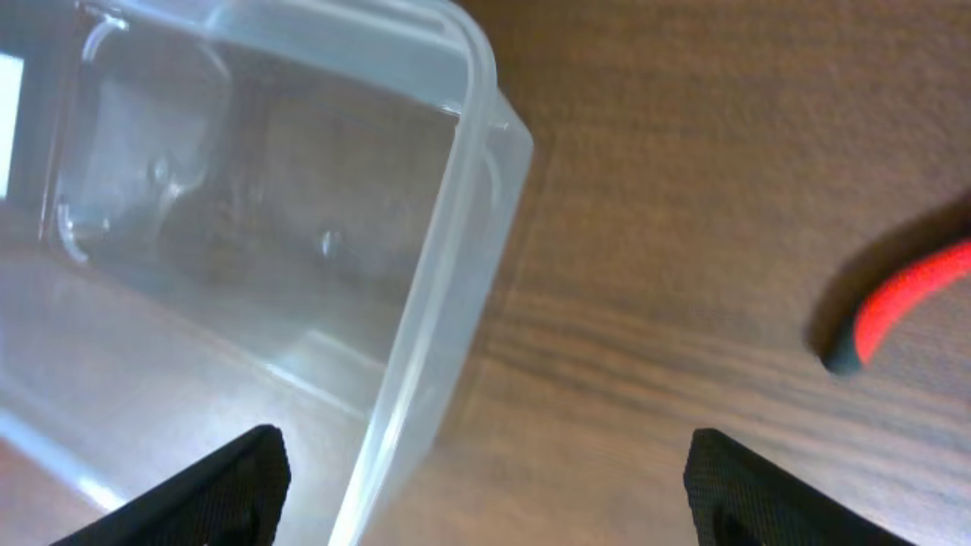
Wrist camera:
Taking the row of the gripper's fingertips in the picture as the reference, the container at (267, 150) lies above it.
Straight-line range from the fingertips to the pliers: 17 cm.
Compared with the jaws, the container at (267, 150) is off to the left.
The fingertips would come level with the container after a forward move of 19 cm.
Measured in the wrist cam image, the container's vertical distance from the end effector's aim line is 2 cm up.
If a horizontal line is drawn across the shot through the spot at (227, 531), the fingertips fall above it.
